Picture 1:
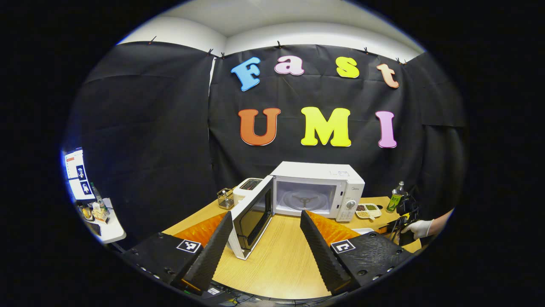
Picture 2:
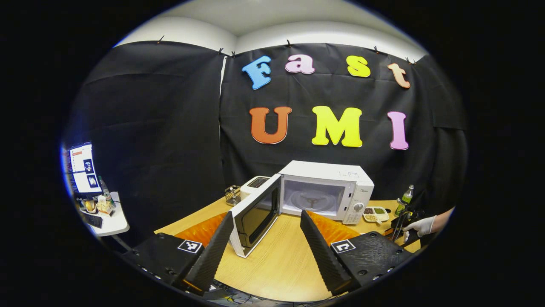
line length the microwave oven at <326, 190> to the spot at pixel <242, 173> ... 62.7 centimeters
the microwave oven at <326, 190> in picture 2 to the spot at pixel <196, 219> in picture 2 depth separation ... 11.4 centimeters
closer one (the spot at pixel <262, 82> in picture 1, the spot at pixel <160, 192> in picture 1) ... the spot at pixel <160, 192> in picture 1
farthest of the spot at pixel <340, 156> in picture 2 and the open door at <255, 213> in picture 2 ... the spot at pixel <340, 156> in picture 2
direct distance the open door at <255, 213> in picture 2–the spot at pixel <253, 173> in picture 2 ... 60.1 centimeters
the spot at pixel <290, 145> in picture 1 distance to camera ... 86.5 centimeters
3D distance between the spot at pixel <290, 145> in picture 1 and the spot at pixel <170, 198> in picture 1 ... 93.6 centimeters
